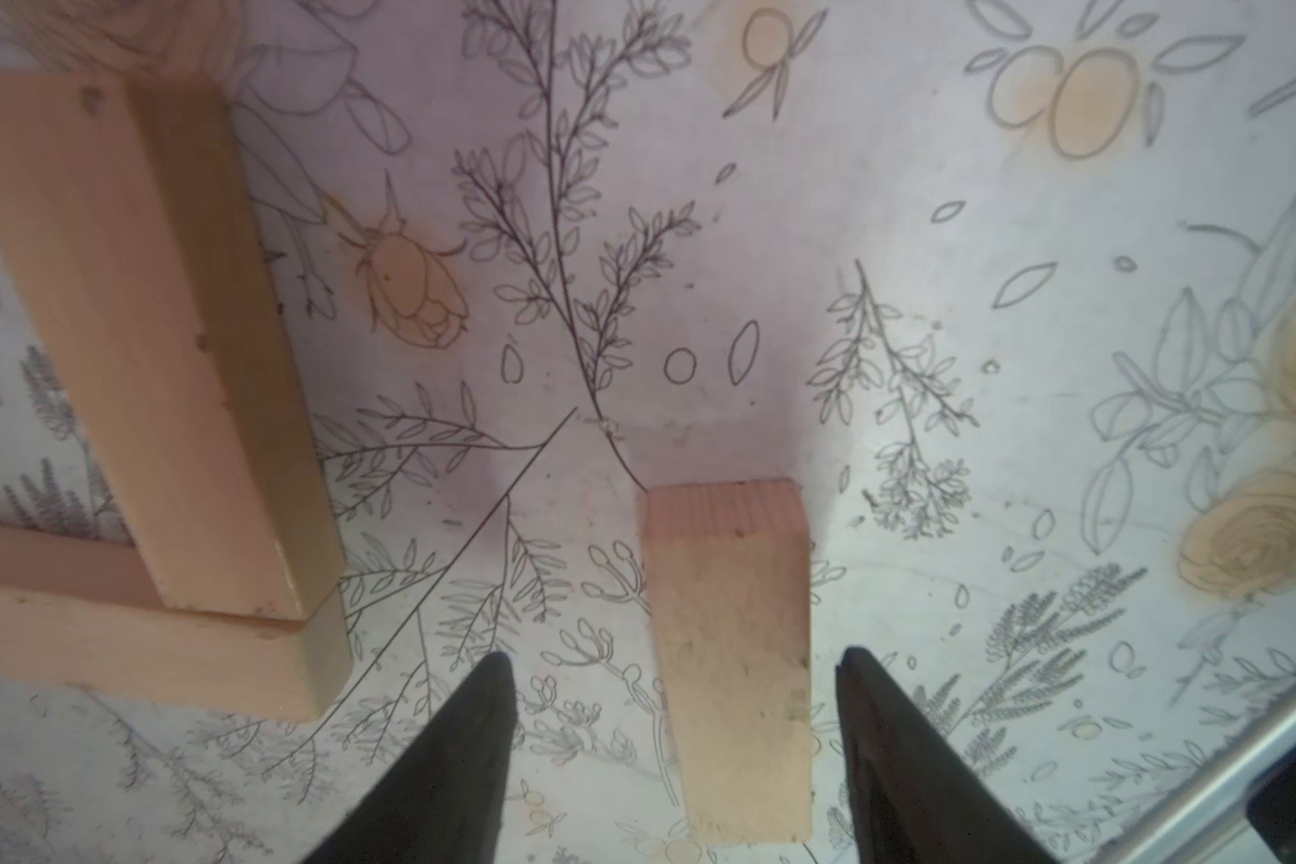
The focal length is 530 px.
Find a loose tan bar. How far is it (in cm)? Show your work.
Pixel: (729, 614)
Edges: (657, 663), (811, 660)
Span in the image = sqrt((811 - 657)^2 + (663 - 660)^2) = 154 px
Real span: about 2.9 cm
Distance from the camera = focal length * real span / span in the image = 530 * 2.9 / 154 = 10.0 cm
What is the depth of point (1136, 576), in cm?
10.9
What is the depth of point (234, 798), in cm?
16.5
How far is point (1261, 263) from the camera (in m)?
0.08
